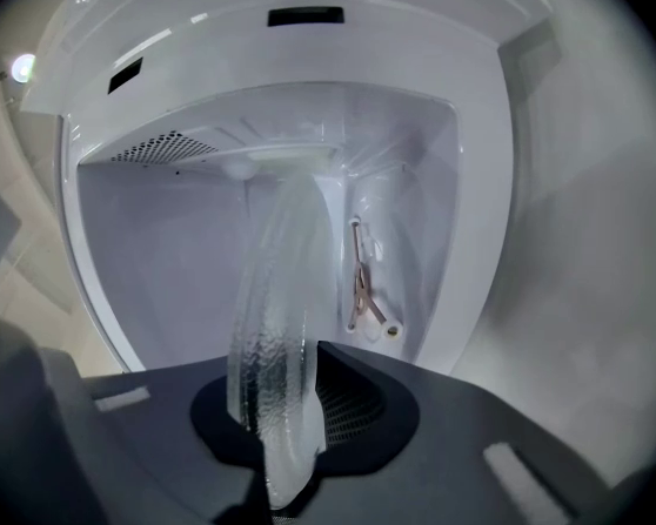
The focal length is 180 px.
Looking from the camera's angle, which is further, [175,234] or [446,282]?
[175,234]

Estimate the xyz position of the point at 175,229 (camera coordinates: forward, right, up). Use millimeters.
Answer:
(132, -142, 31)

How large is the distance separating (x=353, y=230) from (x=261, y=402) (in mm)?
222

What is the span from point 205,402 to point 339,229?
0.972ft

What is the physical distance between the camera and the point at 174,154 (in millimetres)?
78

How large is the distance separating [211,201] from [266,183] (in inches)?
4.84

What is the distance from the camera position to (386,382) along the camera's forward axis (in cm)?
6.6

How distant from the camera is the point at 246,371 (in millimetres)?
67

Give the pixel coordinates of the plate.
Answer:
(279, 352)

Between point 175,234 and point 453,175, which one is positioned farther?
point 175,234

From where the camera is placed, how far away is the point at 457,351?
83mm

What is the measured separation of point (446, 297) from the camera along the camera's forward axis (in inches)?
2.69

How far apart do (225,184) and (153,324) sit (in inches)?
7.77

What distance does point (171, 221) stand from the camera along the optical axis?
124 millimetres

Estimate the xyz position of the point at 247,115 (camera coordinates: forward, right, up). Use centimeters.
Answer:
(5.9, -3.4, 6.5)

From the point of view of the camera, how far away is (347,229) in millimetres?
282

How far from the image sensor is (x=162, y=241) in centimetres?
11.7

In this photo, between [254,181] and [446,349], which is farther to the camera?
[254,181]
